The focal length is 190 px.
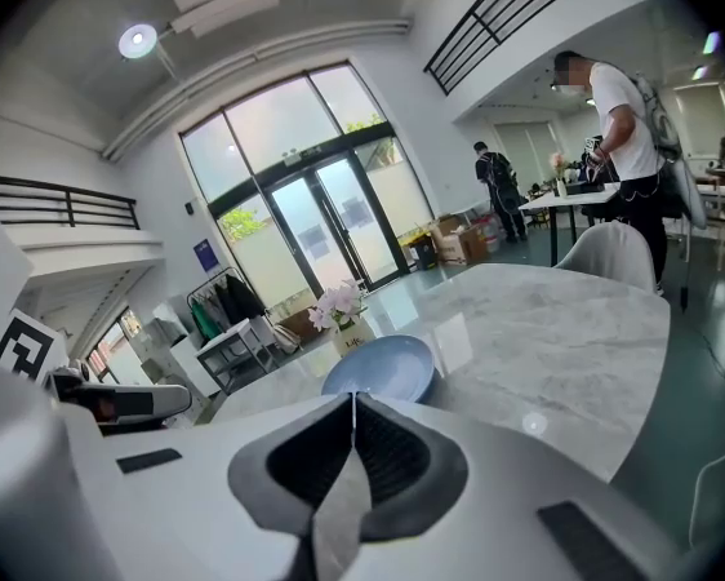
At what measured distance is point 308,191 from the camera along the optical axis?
3001 mm

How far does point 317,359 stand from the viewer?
1.969 feet

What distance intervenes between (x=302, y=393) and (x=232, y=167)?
3.75 m

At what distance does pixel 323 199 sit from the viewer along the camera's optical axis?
3054 millimetres

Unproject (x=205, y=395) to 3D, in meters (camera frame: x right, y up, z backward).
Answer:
(-2.616, -1.736, -2.450)

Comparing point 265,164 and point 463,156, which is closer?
point 265,164

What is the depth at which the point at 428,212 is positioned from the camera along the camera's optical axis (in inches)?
136.02

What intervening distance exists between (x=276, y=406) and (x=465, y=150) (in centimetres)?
451.8

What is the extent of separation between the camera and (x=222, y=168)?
256.3cm

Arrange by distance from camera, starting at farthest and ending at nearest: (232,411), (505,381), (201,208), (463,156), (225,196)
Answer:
1. (463,156)
2. (225,196)
3. (201,208)
4. (232,411)
5. (505,381)

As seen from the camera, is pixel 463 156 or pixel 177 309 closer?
pixel 177 309

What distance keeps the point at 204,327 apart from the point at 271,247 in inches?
64.67

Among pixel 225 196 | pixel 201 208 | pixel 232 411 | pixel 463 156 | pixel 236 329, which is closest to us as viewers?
pixel 232 411

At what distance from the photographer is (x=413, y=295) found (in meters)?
2.60

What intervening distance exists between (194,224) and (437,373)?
3.65 m

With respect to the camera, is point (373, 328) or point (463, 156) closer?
point (373, 328)

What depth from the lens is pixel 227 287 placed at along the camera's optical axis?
244.2 centimetres

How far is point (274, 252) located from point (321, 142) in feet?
6.67

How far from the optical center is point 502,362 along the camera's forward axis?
0.924 ft

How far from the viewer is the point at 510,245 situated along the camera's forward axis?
2592mm

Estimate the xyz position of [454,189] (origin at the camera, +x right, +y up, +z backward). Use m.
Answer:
(1.659, 1.831, -3.141)

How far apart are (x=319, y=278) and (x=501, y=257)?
2.81 meters

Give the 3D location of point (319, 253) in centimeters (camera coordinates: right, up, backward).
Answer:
(-72.3, 62.1, -320.6)
